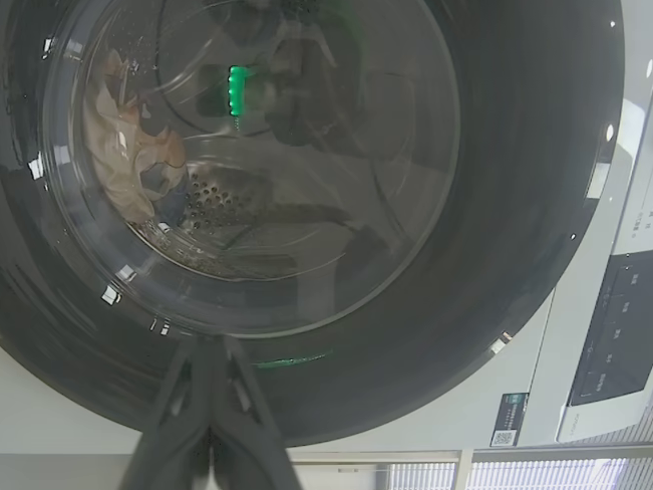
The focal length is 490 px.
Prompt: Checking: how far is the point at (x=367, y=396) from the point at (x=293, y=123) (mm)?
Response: 223 millimeters.

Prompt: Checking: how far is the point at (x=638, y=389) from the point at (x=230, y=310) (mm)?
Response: 388 millimeters.

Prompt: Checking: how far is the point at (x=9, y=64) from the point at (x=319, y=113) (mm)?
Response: 216 millimeters.

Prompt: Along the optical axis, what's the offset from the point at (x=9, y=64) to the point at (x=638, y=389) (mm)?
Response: 202 millimeters.

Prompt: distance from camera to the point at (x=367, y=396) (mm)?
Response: 402 millimeters.

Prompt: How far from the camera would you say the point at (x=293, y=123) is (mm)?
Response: 376 millimeters.

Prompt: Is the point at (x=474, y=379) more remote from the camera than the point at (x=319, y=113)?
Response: Yes.

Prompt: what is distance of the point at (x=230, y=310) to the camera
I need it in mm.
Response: 404 millimeters.

